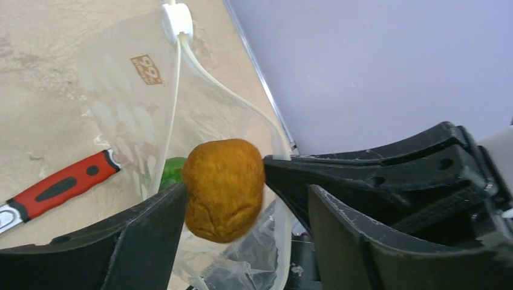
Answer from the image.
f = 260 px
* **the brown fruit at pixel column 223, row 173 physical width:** 1.7 in
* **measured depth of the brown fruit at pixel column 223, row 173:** 5.9 in
